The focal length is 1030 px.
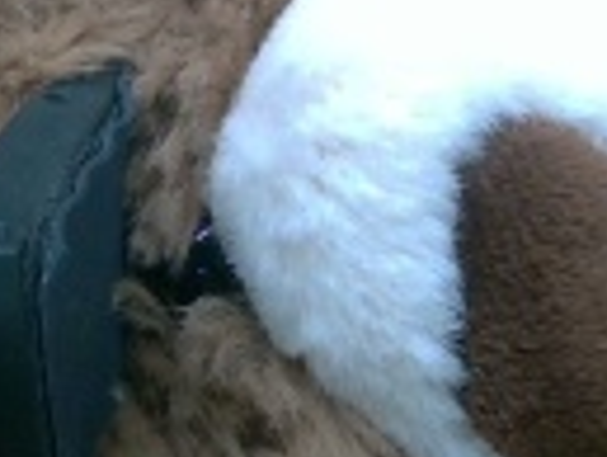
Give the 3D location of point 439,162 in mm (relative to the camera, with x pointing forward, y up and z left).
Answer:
(70, 5, -9)

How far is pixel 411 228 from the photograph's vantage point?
0.070 m

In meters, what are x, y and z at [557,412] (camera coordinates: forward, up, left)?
(0.070, -0.012, -0.017)

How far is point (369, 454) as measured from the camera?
7.6cm

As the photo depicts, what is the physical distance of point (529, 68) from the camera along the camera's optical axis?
7.0 centimetres

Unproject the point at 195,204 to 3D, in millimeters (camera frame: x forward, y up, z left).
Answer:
(84, 2, 9)

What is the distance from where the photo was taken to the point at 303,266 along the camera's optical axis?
0.073 metres

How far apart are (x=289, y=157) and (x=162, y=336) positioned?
2.0 centimetres

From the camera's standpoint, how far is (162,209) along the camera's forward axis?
0.273 feet

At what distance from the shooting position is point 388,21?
0.232 feet

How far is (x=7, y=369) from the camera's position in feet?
0.225

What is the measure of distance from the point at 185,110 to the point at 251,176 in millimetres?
14

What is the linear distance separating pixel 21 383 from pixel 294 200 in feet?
0.072

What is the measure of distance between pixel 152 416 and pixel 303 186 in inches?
0.92

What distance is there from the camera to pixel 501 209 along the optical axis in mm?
69

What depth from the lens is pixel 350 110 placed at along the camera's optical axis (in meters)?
0.071
